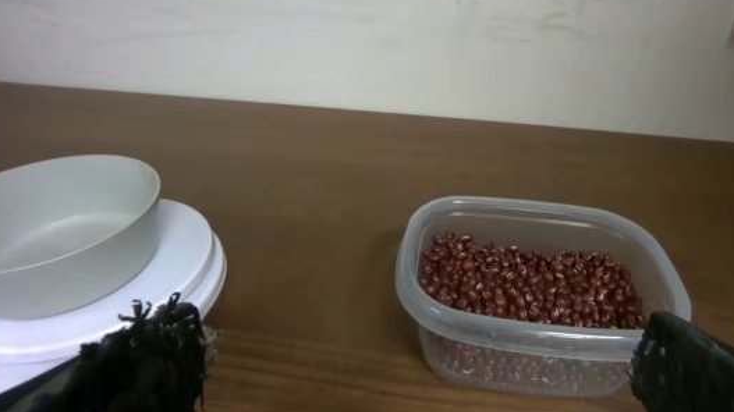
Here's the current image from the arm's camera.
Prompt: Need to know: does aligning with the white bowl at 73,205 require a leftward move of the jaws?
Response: Yes

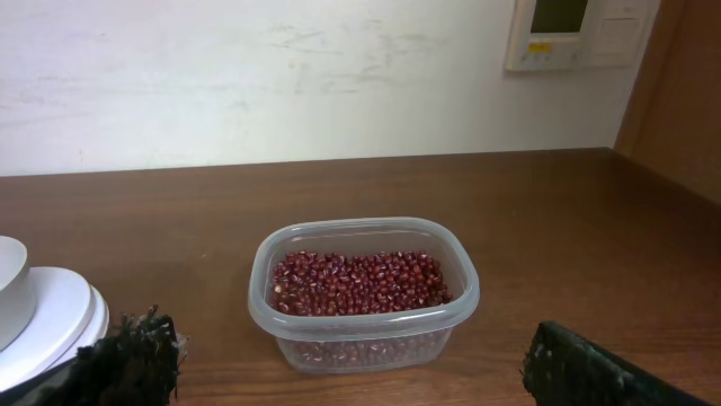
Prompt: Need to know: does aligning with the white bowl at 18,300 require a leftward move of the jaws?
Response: Yes

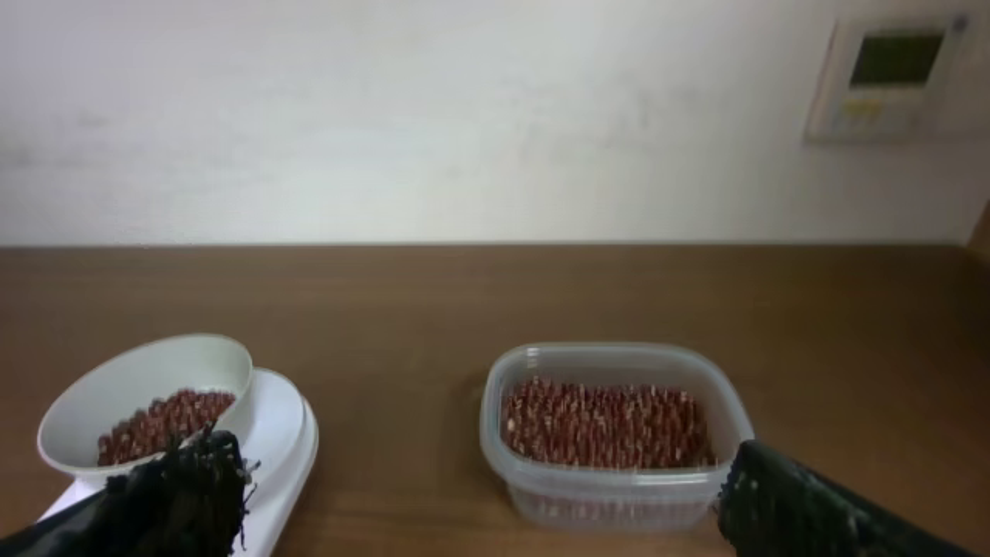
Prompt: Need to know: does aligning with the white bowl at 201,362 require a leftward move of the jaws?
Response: Yes

